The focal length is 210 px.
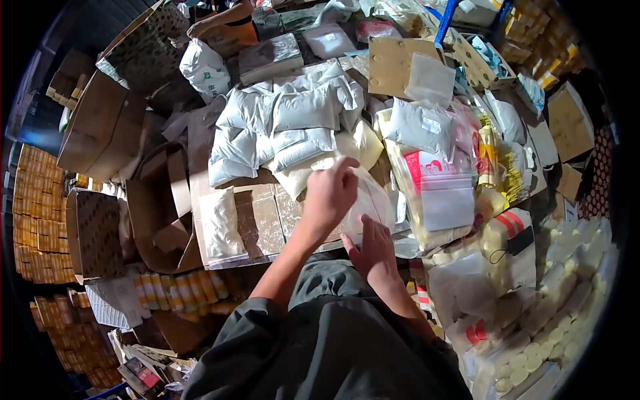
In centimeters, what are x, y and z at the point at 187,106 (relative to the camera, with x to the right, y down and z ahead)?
(-97.3, -70.9, 127.8)

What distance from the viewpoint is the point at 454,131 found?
600mm

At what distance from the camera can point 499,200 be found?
25.26 inches

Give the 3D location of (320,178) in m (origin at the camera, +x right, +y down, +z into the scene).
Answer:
(0.013, -0.026, 0.287)

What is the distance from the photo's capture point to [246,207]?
846 millimetres

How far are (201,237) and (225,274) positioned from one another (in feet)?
1.518

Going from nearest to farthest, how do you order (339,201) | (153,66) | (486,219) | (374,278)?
(339,201) < (374,278) < (486,219) < (153,66)

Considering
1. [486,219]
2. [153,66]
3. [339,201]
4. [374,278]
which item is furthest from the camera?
[153,66]

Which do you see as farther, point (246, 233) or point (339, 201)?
point (246, 233)

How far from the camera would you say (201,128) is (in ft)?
3.023

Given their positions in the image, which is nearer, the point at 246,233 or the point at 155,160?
the point at 246,233

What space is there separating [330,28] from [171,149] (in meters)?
1.220

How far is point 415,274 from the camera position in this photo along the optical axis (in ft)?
3.537

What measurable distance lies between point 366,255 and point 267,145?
58.5 cm

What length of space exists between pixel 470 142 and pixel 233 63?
4.296 feet

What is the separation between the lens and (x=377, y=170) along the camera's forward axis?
31.72 inches

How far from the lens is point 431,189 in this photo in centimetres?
64.2

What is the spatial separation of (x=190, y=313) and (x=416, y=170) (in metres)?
1.384

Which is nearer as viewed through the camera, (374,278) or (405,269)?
(374,278)

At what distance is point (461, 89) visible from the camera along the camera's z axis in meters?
0.706

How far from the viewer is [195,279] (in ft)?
3.410

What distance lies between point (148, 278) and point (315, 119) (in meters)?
1.251

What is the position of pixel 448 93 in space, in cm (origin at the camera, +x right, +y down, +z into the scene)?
(58.5, -44.4, 65.0)
